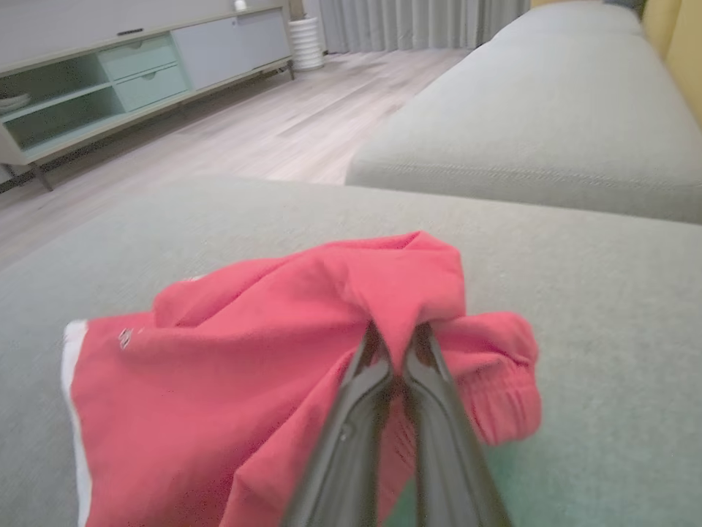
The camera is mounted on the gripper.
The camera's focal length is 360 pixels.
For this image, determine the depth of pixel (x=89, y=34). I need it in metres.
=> Approximately 2.176 metres.
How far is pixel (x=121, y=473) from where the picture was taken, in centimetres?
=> Approximately 15.8 centimetres.
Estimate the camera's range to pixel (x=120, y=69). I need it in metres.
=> Roughly 2.016 metres from the viewpoint.
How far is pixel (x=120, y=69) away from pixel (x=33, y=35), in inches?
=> Somewhere around 17.2 inches.
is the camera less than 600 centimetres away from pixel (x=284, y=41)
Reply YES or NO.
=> YES
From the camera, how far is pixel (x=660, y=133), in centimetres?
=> About 47.4 centimetres.
